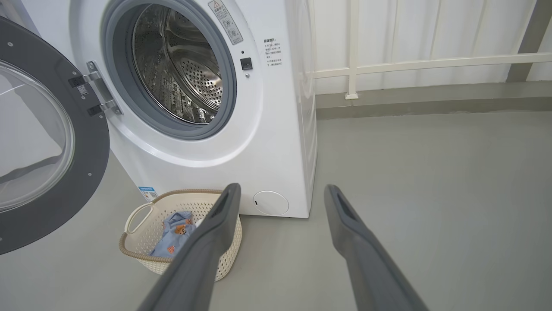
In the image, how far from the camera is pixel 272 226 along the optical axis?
0.650 metres

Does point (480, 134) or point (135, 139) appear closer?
point (135, 139)

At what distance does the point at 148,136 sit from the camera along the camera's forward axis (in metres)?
0.604

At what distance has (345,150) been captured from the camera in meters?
0.912

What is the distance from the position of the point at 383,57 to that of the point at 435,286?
40.74 inches

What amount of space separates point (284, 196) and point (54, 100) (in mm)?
570

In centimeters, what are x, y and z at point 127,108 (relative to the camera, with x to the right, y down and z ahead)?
(-38.9, -12.0, 56.2)

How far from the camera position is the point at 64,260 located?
0.674 meters

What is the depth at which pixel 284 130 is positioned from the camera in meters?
0.477

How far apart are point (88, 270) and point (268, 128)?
695 millimetres

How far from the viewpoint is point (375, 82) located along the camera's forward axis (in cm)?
123.3

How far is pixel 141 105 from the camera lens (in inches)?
22.09

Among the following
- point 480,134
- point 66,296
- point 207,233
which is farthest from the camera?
point 480,134

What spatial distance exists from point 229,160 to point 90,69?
1.310 ft

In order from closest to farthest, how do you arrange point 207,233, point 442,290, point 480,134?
point 207,233 < point 442,290 < point 480,134

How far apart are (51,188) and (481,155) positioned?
1252 millimetres

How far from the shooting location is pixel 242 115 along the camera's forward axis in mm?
498

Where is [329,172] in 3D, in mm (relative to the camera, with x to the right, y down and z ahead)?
(204, 69, 807)

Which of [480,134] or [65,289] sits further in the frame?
[480,134]

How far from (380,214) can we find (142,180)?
743 millimetres

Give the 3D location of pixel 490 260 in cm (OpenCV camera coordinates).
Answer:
(48.0, 23.8, 45.8)

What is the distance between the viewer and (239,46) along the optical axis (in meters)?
0.414
